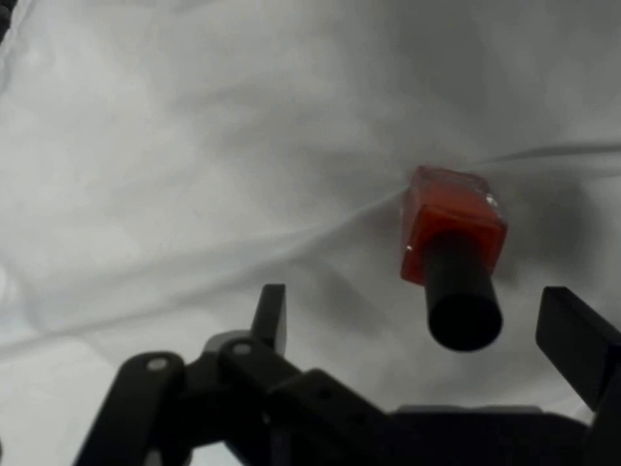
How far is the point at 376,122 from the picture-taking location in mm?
177

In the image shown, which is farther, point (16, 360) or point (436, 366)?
point (16, 360)

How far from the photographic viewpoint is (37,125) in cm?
20.4

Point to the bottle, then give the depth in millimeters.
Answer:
(455, 217), 141 millimeters

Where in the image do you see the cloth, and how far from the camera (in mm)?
(134, 161), 201 mm

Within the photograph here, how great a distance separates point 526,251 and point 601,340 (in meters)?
0.06

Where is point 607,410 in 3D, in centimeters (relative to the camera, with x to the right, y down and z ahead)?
(5.5, 3.3, 8.6)

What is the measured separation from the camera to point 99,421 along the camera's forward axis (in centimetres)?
9.1

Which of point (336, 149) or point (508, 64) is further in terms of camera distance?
point (336, 149)

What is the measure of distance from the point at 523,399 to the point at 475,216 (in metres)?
0.10

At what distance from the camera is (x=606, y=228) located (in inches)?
6.75

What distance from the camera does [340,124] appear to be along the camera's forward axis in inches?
7.07

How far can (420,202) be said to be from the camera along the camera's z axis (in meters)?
0.15

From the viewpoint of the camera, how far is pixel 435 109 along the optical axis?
6.73 inches

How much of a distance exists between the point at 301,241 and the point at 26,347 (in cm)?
15.9

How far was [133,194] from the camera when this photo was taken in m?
0.21

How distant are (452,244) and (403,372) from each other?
0.09 m

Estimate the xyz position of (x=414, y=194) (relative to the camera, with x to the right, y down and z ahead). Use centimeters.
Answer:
(3.6, -1.3, 16.3)
